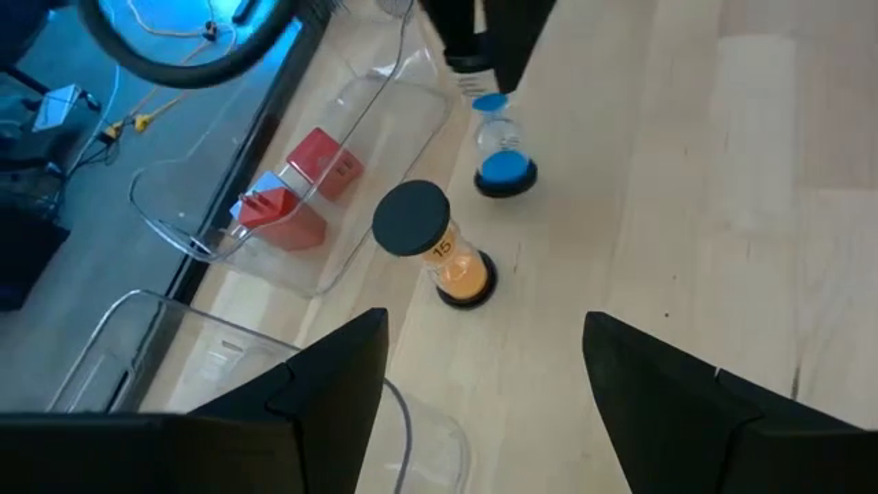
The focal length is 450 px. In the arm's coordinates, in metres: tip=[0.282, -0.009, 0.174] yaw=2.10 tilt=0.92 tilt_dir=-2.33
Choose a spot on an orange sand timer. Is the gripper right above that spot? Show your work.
Orange sand timer: at (416, 231)
Going straight down, the gripper lands at: (569, 431)
Offset right in the picture ≈ -0.058 m
Offset up in the picture ≈ 0.092 m
Picture right, in the arm's axes = (cos(yaw), sin(yaw)) = (cos(2.10), sin(2.10)) = (-0.505, 0.863)
Picture up, in the arm's axes = (-sin(yaw), cos(yaw)) = (-0.863, -0.505)
Move = offset right × picture right + offset up × picture up = -0.058 × (-0.505, 0.863) + 0.092 × (-0.863, -0.505) = (-0.050, -0.097) m
Target = tip + move = (0.282, -0.009) + (-0.050, -0.097) = (0.232, -0.106) m
Length of the move = √((-0.050)² + (-0.097)²) = 0.109 m
Lined up (within 0.02 m)? 0.109 ≥ 0.02, so no
